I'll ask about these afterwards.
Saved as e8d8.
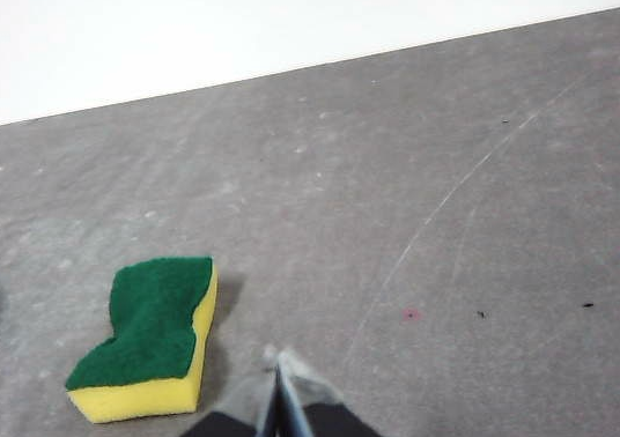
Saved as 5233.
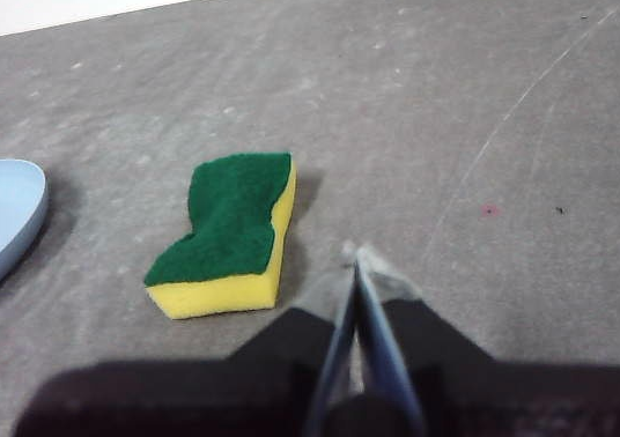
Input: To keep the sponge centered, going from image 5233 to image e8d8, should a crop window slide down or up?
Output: Down
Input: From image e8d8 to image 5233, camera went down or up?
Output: Down
